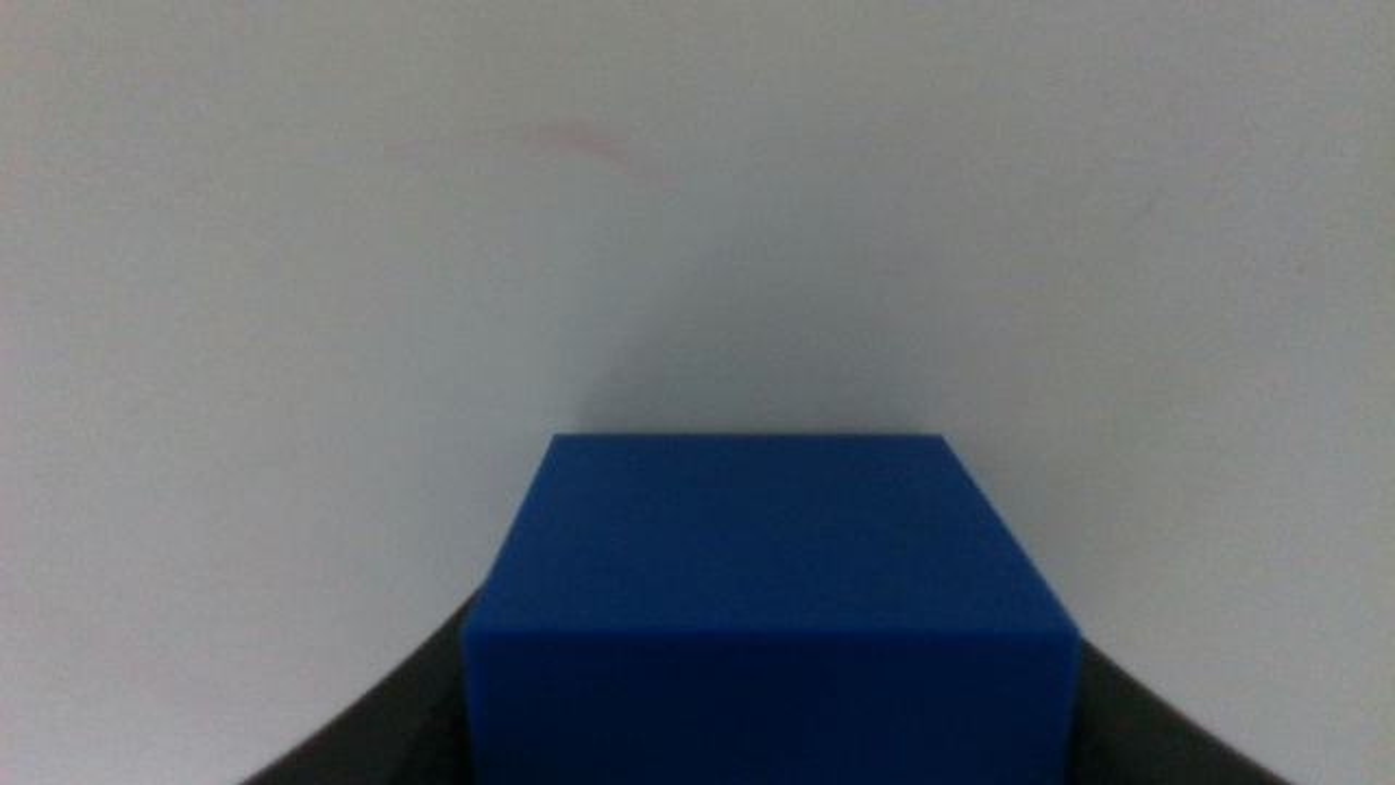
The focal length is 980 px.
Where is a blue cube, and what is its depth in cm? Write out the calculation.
Position in the image: (774, 600)
Edges: (471, 610), (1064, 610)
Apparent size = 1064 - 471 = 593 px
True size ≈ 5.2 cm
Distance from the camera = focal length * true size / apparent size = 980 * 5.2 / 593 = 8.6 cm
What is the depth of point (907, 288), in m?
0.120
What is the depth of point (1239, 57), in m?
0.111
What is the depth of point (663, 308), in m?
0.121
